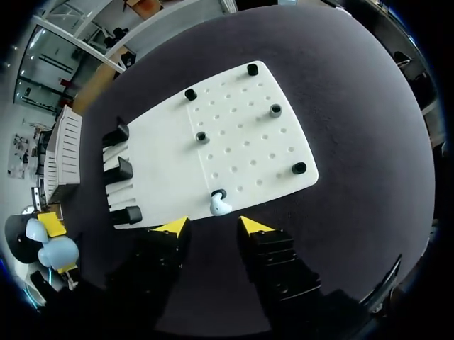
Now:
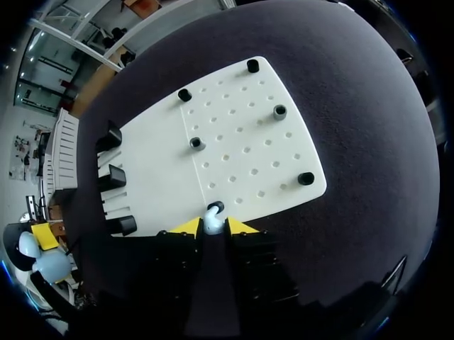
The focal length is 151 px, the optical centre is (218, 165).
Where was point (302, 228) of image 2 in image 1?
[297, 215]
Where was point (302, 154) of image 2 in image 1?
[295, 147]
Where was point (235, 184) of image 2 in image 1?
[236, 174]
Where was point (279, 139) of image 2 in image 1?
[275, 134]
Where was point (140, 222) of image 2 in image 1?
[145, 212]
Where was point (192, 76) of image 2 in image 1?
[197, 78]
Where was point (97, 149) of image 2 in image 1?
[104, 144]
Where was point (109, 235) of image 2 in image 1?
[113, 227]
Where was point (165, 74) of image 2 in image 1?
[171, 74]
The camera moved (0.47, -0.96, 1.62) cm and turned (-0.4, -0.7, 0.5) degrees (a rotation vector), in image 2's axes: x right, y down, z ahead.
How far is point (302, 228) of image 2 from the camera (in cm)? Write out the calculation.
In image 1: (297, 215)
Lens distortion: too large to triangulate
Depth ≈ 11.4 cm
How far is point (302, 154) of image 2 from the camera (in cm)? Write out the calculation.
In image 1: (295, 147)
Lens distortion: too large to triangulate
Depth ≈ 11.6 cm
